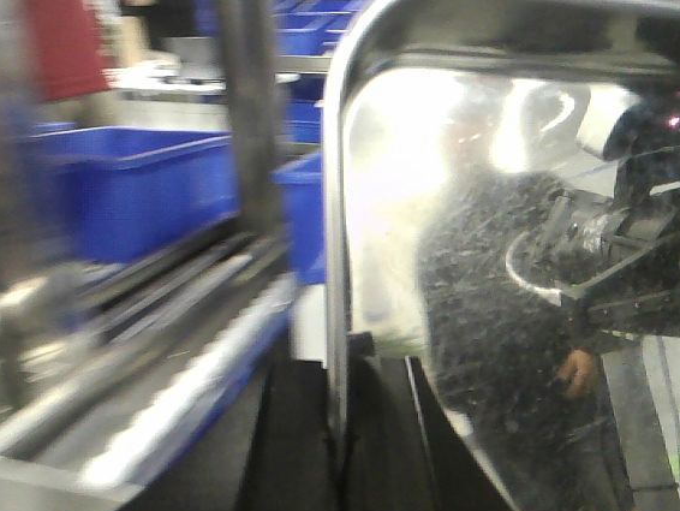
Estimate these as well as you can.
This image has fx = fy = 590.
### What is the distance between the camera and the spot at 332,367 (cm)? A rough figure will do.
11 cm

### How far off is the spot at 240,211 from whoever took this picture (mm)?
954 mm

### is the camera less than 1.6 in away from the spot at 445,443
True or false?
false

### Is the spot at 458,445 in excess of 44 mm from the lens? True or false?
true

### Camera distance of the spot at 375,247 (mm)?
160 mm

